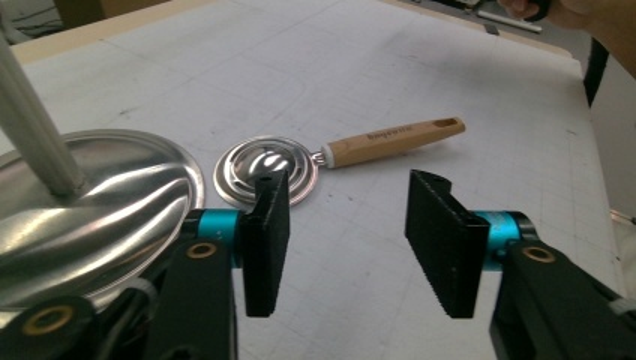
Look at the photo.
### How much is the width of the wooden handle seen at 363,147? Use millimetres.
19

